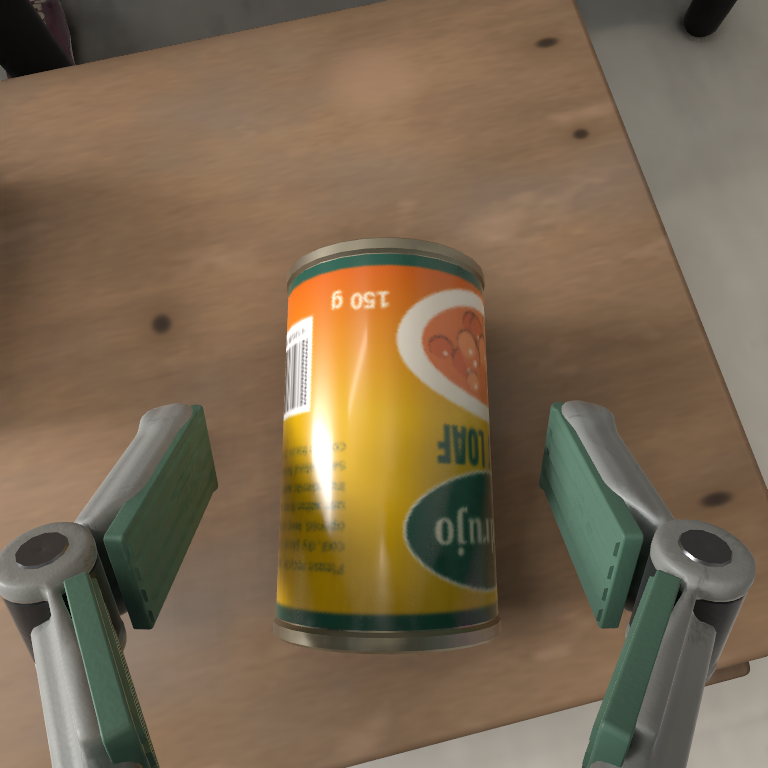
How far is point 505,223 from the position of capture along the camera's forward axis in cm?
18.8

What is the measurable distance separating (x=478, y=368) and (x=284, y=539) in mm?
59

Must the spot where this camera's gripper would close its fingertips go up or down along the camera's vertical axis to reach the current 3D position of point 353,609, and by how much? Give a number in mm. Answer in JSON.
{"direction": "down", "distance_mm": 27}

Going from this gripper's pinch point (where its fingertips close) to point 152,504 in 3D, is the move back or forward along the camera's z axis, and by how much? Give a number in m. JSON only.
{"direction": "back", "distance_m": 0.028}

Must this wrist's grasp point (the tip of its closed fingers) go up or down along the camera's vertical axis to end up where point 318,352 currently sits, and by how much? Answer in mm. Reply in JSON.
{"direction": "up", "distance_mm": 25}

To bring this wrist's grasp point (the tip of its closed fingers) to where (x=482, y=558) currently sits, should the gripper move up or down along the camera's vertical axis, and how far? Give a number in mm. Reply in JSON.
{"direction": "down", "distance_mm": 20}

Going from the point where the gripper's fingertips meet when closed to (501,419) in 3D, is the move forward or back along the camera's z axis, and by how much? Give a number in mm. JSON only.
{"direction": "forward", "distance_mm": 38}

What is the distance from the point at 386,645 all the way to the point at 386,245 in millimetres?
84

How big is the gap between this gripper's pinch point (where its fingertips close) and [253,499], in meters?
0.052

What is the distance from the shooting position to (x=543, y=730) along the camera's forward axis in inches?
10.95

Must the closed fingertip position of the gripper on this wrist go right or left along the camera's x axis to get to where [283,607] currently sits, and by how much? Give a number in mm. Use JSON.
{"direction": "left", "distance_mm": 20}

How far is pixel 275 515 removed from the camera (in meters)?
0.167

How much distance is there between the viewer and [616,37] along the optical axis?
1.222 feet

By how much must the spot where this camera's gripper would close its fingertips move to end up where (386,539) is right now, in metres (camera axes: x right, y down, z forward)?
(0.002, 0.014, -0.021)

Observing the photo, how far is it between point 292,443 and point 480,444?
43 millimetres

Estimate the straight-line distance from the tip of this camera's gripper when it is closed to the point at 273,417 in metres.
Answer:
0.051

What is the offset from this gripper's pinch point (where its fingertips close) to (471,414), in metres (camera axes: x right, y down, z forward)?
(0.021, -0.011, -0.006)

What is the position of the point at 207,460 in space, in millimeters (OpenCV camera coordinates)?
(-42, 18, 137)

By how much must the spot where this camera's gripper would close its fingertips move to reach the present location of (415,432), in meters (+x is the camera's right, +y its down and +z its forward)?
(0.008, -0.007, -0.015)

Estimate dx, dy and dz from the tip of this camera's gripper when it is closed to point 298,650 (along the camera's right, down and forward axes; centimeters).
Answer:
(-2.2, 5.6, 2.3)
